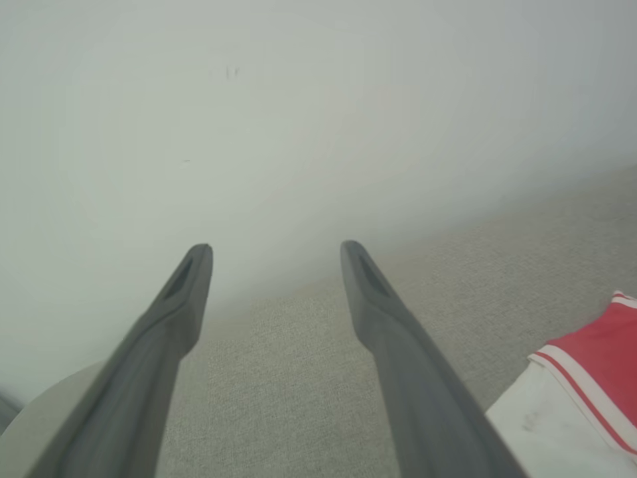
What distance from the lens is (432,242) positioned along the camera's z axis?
0.42 m

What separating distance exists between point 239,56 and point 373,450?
1.484ft

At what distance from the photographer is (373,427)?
0.24 m

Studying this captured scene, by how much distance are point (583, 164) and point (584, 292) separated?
1.509ft

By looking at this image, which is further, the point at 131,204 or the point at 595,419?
the point at 131,204

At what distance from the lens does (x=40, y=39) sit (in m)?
0.35

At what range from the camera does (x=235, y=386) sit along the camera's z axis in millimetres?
296

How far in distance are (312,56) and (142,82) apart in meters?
0.23

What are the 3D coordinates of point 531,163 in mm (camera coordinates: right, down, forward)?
(378, -134, 591)

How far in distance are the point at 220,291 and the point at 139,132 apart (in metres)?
0.28

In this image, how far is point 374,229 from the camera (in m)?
0.57

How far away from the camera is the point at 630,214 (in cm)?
36.4

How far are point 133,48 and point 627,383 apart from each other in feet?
1.88

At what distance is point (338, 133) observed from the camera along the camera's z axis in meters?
0.49

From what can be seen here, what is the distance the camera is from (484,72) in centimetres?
49.8

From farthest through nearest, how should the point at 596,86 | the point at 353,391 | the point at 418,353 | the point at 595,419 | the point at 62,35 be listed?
1. the point at 596,86
2. the point at 62,35
3. the point at 353,391
4. the point at 595,419
5. the point at 418,353

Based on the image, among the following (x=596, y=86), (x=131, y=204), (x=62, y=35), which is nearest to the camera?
(x=62, y=35)

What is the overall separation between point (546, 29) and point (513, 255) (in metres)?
0.39

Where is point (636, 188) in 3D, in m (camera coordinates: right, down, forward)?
(0.390, -0.061, 0.406)

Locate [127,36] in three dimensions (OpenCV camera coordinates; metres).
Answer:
(-0.240, -0.255, 0.371)

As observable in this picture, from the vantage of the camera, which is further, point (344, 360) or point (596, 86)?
point (596, 86)

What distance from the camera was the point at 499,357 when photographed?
0.845 feet
